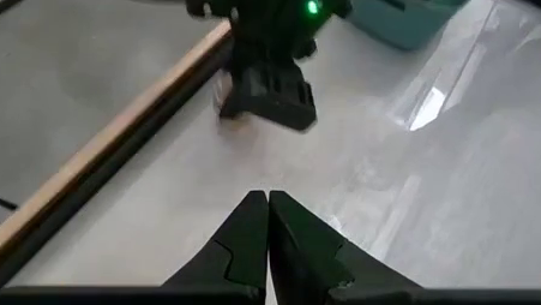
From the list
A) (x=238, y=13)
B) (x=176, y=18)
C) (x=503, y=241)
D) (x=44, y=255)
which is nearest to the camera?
(x=238, y=13)

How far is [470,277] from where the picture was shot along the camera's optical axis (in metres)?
0.370

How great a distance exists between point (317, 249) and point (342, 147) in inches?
13.83

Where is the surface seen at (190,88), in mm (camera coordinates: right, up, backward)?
(-87, 69, -410)

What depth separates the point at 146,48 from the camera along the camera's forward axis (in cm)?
152.2

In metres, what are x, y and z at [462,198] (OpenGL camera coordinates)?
(0.191, -0.046, -0.409)

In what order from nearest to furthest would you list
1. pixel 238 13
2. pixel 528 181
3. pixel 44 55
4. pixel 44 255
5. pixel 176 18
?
pixel 238 13, pixel 44 255, pixel 528 181, pixel 44 55, pixel 176 18

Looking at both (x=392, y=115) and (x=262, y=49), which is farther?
(x=392, y=115)

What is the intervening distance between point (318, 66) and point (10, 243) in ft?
1.194

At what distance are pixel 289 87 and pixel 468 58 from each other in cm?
34.2

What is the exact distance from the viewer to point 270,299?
33.2cm

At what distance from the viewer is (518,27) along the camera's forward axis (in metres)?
0.551

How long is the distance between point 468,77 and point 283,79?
1.052ft

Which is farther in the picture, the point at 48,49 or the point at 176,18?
the point at 176,18

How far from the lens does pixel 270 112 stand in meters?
0.270

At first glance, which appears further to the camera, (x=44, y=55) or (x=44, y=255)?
(x=44, y=55)

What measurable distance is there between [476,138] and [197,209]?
31.5cm

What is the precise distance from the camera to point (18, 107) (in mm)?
1314

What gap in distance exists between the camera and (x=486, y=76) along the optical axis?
0.498m

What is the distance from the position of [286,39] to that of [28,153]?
126.5cm

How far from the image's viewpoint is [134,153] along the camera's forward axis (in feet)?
1.223

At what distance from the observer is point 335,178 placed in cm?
39.7

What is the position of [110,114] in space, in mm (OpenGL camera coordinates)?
(-580, 137, -1358)
